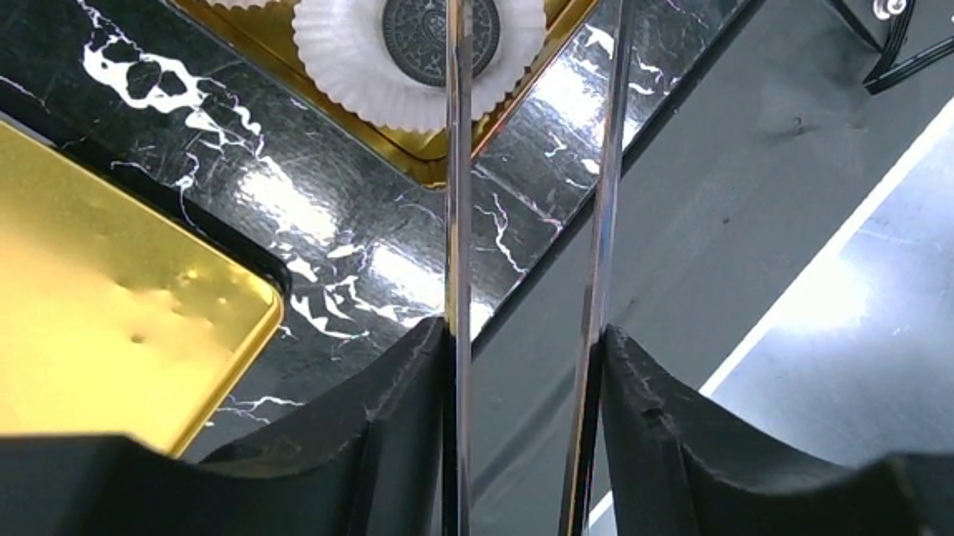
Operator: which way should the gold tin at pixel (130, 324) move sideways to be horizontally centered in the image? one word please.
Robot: right
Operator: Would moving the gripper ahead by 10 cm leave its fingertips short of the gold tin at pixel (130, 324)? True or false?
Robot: false
